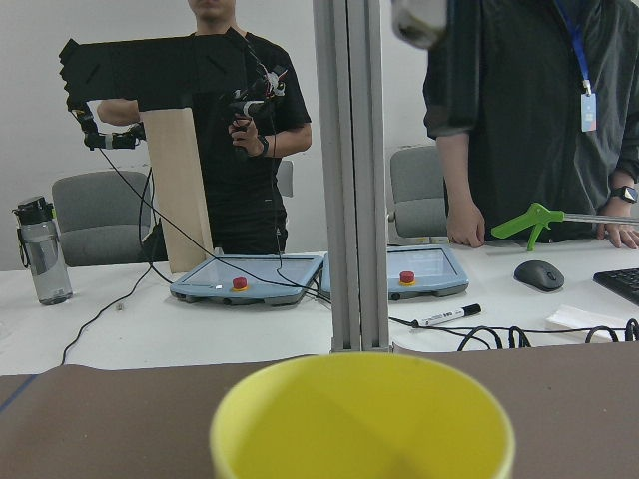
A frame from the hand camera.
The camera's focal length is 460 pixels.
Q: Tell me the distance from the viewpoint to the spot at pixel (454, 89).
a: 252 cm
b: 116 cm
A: b
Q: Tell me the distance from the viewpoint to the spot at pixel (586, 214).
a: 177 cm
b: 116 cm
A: b
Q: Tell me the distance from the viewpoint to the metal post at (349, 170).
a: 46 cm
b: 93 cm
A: a
